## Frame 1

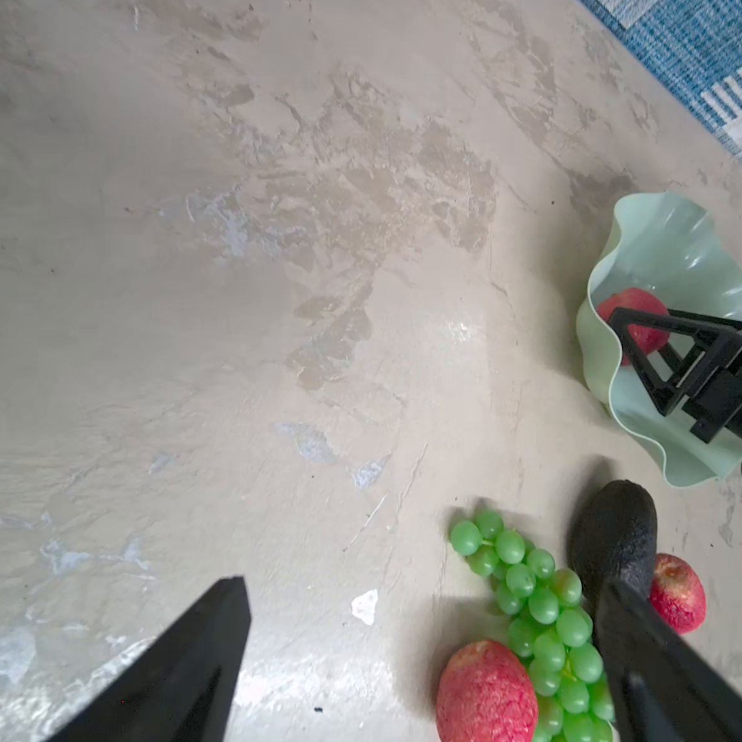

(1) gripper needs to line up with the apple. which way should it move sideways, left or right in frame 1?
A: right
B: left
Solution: A
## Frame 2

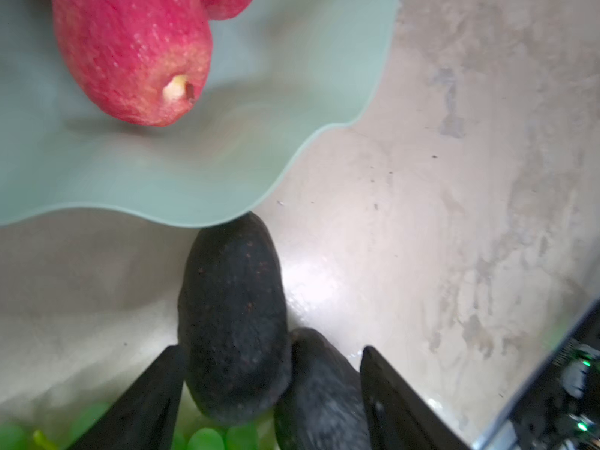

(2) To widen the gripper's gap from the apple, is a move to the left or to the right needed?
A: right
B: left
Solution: A
